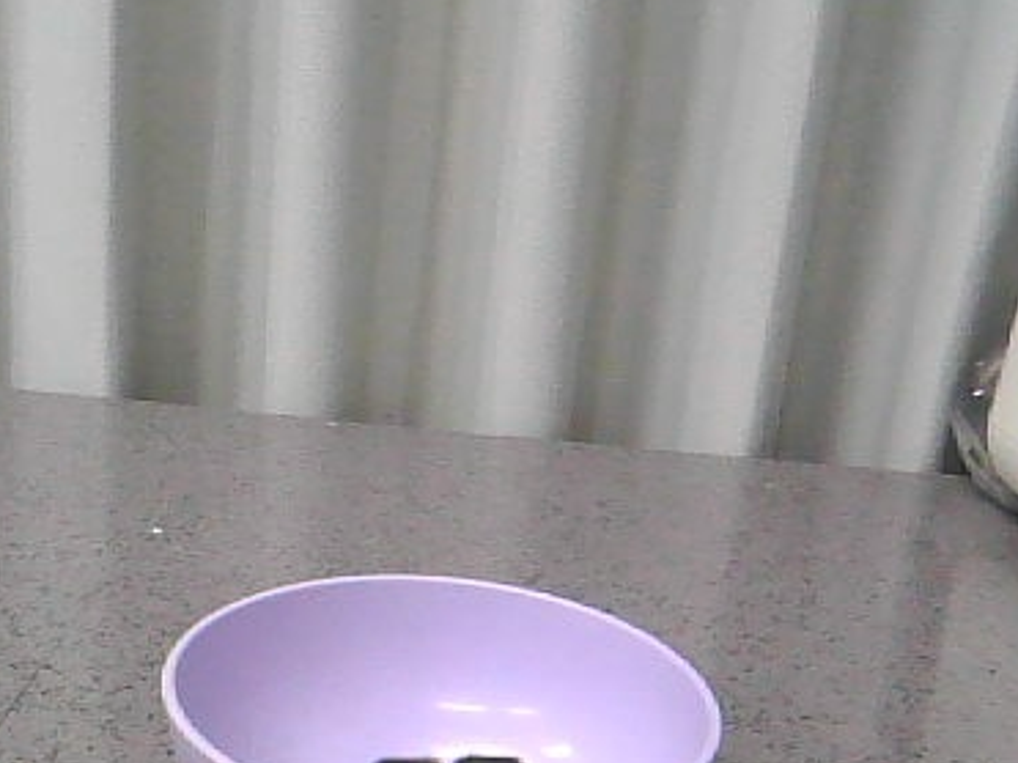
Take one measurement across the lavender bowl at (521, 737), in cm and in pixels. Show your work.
Physical size ≈ 12.4 cm
Opposite edges: (178, 746), (718, 732)
Apparent size = √((718 − 178)² + (746 − 732)²) = 540 px
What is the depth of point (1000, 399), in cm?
70.3
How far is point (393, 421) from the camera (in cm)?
79.3
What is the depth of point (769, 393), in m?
0.776
